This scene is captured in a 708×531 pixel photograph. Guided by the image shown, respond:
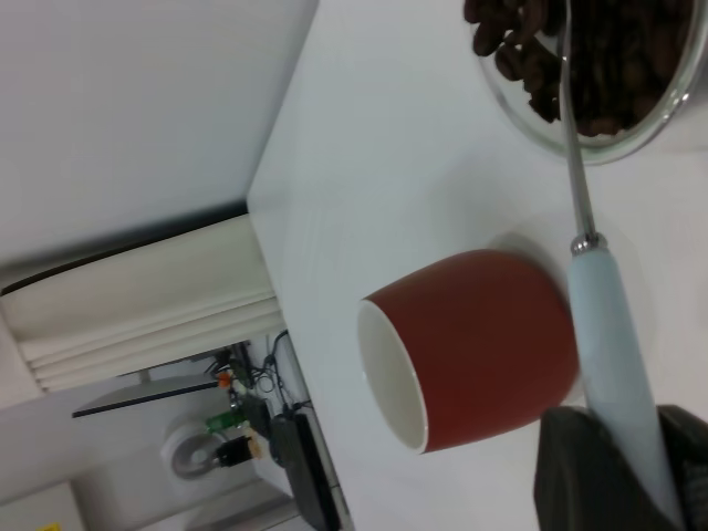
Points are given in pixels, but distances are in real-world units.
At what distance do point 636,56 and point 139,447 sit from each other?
289.8 centimetres

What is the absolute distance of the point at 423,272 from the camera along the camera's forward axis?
337 millimetres

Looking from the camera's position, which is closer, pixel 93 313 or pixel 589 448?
pixel 589 448

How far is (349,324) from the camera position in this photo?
66.2 centimetres

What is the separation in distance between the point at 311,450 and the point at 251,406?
71.9 cm

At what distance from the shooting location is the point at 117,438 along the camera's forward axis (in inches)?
109.02

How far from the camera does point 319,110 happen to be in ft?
1.86

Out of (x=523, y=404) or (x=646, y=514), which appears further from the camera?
(x=523, y=404)

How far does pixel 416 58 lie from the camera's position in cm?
39.3

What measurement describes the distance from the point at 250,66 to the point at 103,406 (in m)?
1.28

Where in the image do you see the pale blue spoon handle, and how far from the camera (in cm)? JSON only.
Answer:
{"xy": [608, 333], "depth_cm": 12.1}

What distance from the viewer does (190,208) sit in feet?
2.99

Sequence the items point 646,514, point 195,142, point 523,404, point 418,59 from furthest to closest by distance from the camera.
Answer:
point 195,142, point 418,59, point 523,404, point 646,514

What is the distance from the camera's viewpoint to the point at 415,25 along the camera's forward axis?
383mm

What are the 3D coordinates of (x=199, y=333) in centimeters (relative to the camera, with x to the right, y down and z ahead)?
(-20.3, 8.4, 92.0)

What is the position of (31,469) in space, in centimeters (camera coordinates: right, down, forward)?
(-124.7, 77.9, 267.1)

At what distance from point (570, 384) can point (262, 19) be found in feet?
1.16

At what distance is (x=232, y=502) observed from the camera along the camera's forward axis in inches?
114.21
